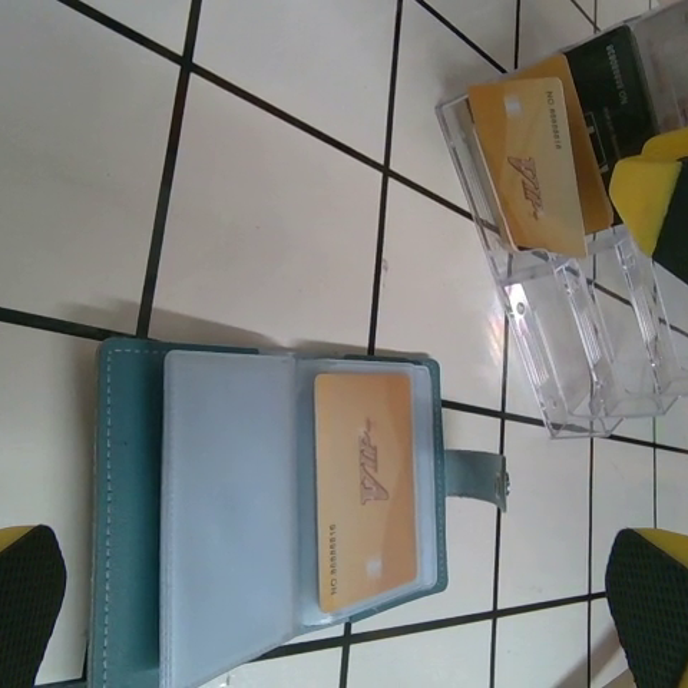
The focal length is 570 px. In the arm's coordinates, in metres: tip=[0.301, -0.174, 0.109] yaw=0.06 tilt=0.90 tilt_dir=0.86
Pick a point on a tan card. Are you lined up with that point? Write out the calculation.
Tan card: at (366, 480)
Where the gripper would land if lowered straight down: (131, 500)
Error right in the picture ≈ 0.093 m
Error up in the picture ≈ -0.001 m
Picture right, in the arm's axes = (cos(yaw), sin(yaw)) = (cos(0.06), sin(0.06)) = (0.998, 0.060)
Picture up, in the arm's axes = (-sin(yaw), cos(yaw)) = (-0.060, 0.998)
Move = error right · picture right + error up · picture up = 0.093 · (0.998, 0.060) + (-0.001) · (-0.060, 0.998) = (0.093, 0.005) m
Target = tip + move = (0.301, -0.174) + (0.093, 0.005) = (0.394, -0.169) m
Length of the move = √(0.093² + 0.005²) = 0.093 m
Lined up (within 0.02 m)? 0.093 ≥ 0.02, so no
